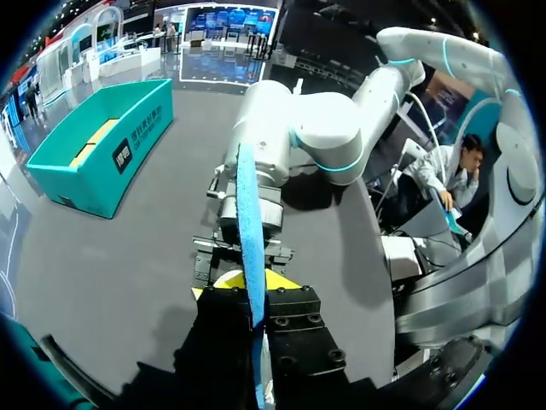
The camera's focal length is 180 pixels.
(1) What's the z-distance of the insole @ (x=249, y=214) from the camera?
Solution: 7 cm
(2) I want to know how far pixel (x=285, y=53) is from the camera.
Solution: 151 cm
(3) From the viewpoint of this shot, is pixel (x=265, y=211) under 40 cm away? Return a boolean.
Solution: True
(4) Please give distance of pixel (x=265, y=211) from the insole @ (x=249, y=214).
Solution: 11 cm
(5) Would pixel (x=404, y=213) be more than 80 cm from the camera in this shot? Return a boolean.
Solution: True
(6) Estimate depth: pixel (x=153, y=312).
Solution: 20 cm
